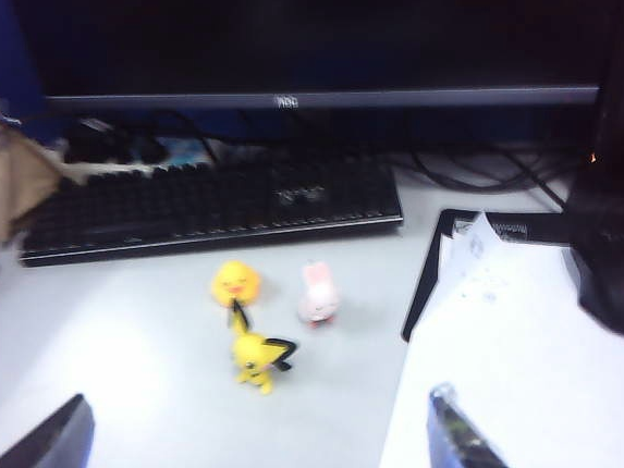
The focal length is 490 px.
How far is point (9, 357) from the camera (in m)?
0.457
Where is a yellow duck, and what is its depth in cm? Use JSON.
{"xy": [235, 282], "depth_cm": 45.5}
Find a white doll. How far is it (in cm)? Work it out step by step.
Location: (319, 294)
Edge pixels: (304, 292), (339, 295)
Size in the image = sqrt((339 - 304)^2 + (295 - 292)^2) = 35 px
Actual size ≈ 2.9 cm
Distance = focal length * actual size / size in the image = 490 * 2.9 / 35 = 40.6 cm
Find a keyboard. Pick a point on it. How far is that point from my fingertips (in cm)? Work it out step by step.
Where the fingertips would meet: pixel (258, 397), depth ≈ 9.6 cm
Keyboard: pixel (210, 207), depth ≈ 55.0 cm
Forward = object depth - fingertip depth = 55.0 - 9.6 = 45.4 cm
Right of the fingertips ≈ -9.6 cm
Down from the fingertips ≈ -3.5 cm
Total distance = sqrt(forward^2 + right^2 + down^2) = sqrt(45.4^2 + (-9.6)^2 + (-3.5)^2) = 46.5 cm
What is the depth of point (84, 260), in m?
0.552
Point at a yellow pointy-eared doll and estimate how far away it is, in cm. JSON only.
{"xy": [254, 356], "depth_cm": 36.7}
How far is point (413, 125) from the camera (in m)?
0.672
